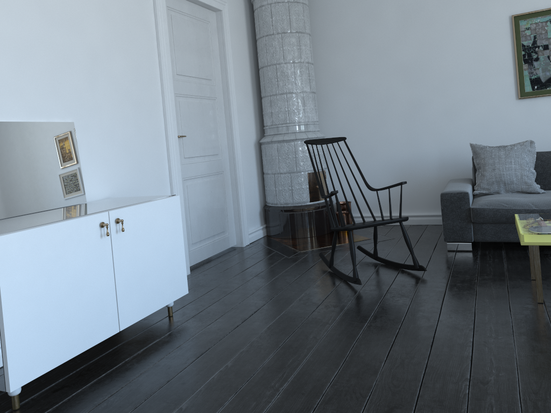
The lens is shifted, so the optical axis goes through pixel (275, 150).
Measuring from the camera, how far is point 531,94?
4.54 metres

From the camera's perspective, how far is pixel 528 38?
4537 millimetres

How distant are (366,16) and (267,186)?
7.03ft

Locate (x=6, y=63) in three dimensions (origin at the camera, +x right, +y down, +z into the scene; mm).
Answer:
(-1447, -465, 2551)

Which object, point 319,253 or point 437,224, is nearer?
point 319,253

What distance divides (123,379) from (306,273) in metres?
1.71

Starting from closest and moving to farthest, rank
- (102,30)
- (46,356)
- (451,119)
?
(46,356) → (102,30) → (451,119)

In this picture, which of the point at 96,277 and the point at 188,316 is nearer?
the point at 96,277

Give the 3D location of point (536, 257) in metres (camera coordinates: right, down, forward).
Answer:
(1.42, 0.59, 2.58)

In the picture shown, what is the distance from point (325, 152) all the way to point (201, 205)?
1.56m

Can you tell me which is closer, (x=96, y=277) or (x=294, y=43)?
(x=96, y=277)

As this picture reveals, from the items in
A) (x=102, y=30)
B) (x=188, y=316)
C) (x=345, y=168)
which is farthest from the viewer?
(x=345, y=168)

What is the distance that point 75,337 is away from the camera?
2.14 meters

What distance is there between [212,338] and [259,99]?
10.7 feet

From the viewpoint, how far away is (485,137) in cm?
473

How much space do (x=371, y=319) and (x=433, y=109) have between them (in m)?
2.93

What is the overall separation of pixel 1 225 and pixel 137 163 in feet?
10.1

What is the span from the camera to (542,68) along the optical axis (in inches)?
177

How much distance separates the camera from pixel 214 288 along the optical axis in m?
3.40

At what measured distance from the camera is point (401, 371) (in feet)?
6.49

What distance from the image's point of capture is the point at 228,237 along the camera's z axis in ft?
15.1

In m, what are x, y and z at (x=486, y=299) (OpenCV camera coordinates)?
(1.20, 0.86, 2.71)

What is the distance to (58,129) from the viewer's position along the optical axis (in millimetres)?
2809
